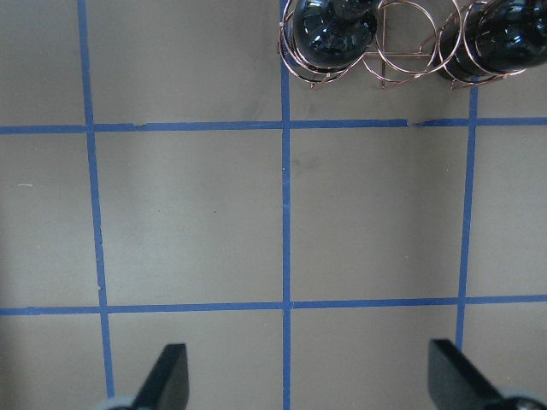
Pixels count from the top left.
Query: Looking at this photo, what's the depth of the point at (391, 149), in mm? Digits only.
Result: 505
Query: What is the true 3D distance from the point at (358, 231) to the point at (366, 339), in mm? Digits only.
Result: 154
Query: I want to know how far the point at (358, 231) is from the camera. Give it in mm. Digits only.
Result: 522
Query: what is distance of the point at (45, 179) to the camera
Give it in mm. Digits only.
Result: 501
